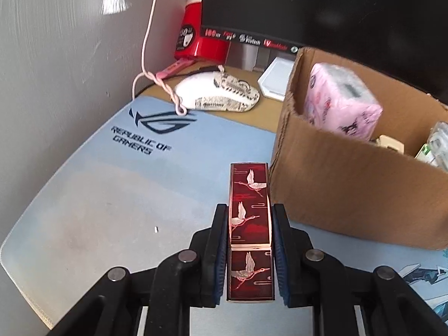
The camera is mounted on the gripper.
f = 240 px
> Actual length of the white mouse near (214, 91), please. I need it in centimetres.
11.6 cm
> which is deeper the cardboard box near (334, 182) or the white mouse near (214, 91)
The white mouse
